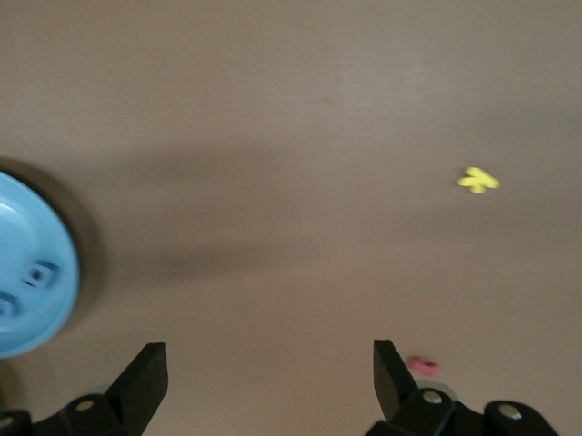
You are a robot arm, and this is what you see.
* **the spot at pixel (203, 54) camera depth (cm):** 31.5
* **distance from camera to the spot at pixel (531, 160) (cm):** 35.9
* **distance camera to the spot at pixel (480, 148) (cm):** 35.3
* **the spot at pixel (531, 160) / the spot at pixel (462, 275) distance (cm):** 14.0
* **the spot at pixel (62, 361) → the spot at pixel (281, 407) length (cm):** 25.4
